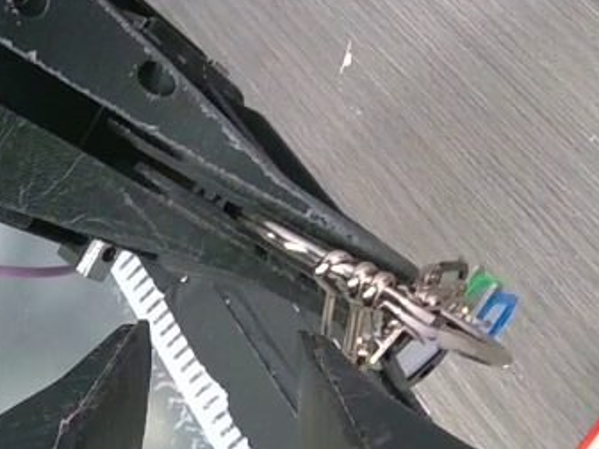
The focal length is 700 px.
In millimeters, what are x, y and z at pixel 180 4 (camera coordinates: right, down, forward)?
(-96, -176, 563)

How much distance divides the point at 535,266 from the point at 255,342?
18.7 cm

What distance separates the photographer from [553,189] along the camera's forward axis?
42.2 centimetres

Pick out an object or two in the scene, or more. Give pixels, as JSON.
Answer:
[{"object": "keyring", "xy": [373, 291]}, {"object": "green-headed key", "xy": [476, 287]}]

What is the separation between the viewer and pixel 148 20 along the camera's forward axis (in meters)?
0.18

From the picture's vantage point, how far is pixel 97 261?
8.29 inches

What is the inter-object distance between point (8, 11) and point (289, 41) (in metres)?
0.39

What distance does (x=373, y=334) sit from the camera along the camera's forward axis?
6.69 inches

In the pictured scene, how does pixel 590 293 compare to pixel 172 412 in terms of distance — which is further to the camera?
pixel 172 412

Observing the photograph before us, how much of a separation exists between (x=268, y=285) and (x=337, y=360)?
51 millimetres

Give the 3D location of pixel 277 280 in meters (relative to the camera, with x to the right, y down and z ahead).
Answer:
(-0.006, 0.014, 0.168)

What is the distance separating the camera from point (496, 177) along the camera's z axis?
437 mm

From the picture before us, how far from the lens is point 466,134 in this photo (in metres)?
0.45

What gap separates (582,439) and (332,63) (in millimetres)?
286

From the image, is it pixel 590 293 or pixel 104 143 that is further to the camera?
pixel 590 293

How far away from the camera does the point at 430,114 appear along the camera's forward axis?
461 millimetres

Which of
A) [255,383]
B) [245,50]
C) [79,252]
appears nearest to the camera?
[79,252]

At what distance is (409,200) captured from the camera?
45.7 centimetres
